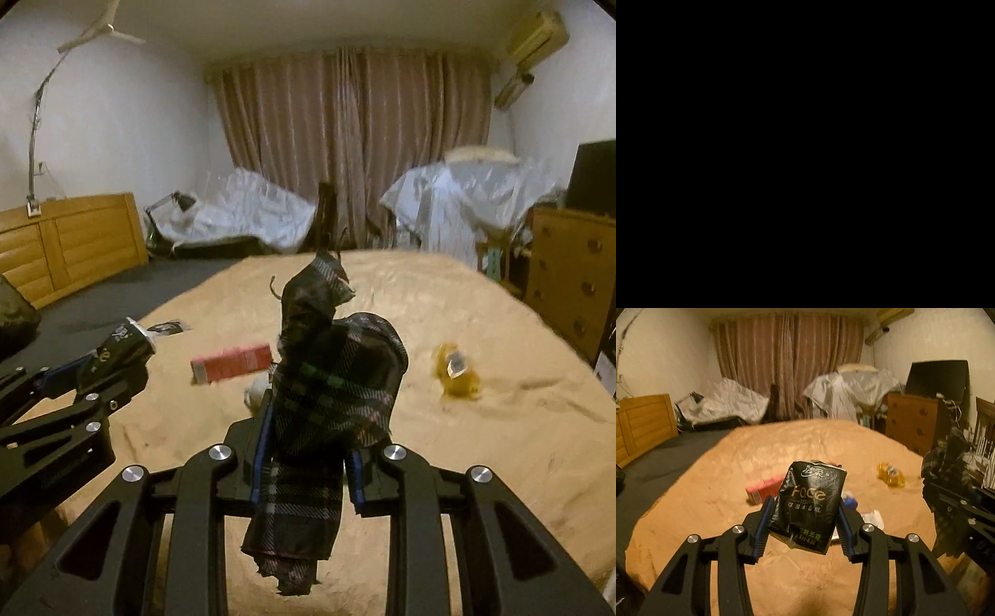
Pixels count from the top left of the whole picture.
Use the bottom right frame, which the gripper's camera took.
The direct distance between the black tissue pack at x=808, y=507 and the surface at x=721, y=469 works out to 1.9 feet.
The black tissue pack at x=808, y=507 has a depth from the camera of 0.3 feet.
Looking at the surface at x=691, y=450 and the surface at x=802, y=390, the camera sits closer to the surface at x=691, y=450.
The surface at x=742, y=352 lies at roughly 6.7 feet from the camera.
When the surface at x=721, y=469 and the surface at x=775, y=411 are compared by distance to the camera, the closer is the surface at x=721, y=469.
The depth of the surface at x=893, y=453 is 2.1 feet.
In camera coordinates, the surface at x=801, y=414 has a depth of 8.3 feet.
